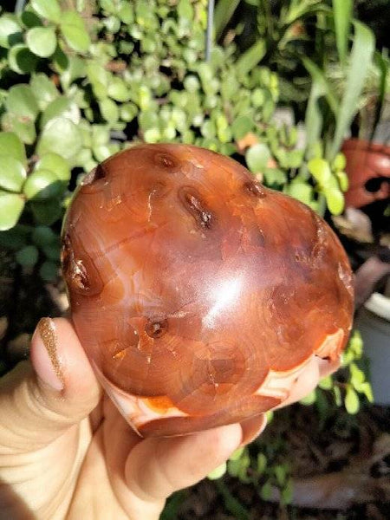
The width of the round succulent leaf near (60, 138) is 1.9 cm.
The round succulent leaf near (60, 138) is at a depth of 40.2 cm.
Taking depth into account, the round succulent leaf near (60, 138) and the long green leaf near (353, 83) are 23.6 cm apart.
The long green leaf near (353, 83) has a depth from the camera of 56.1 cm.
